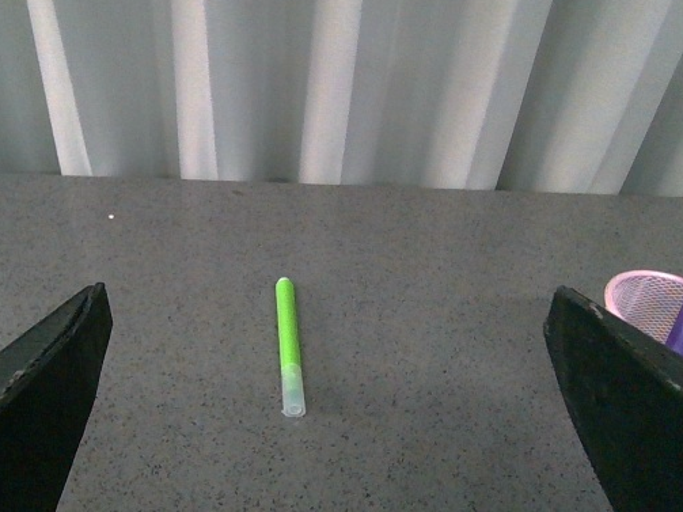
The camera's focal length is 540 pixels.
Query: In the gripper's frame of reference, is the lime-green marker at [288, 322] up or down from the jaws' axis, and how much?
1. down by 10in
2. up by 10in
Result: 1.
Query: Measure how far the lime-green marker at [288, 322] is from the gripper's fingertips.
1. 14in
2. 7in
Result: 1.
